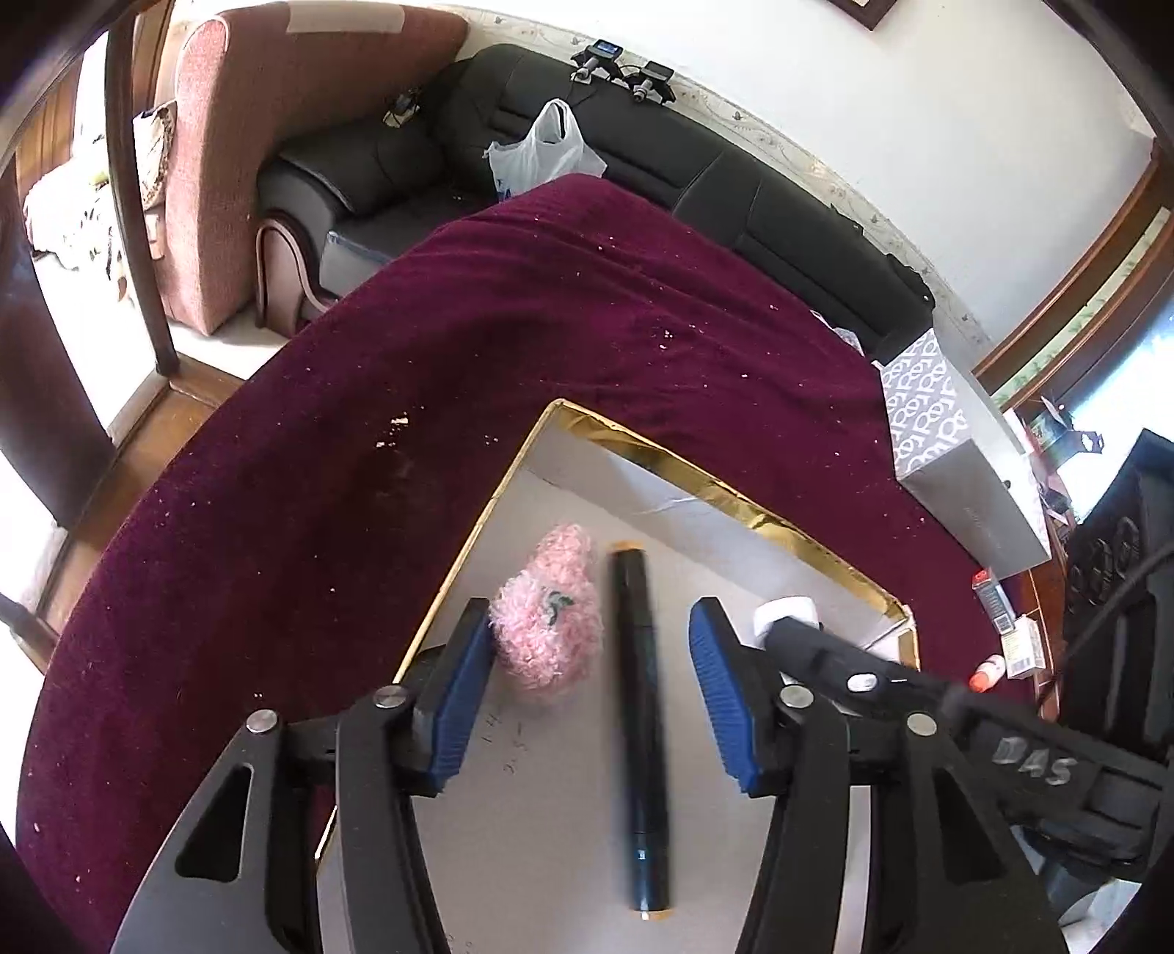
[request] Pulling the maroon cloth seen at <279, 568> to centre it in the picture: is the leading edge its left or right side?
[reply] right
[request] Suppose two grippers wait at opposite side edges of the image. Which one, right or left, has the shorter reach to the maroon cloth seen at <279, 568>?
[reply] left
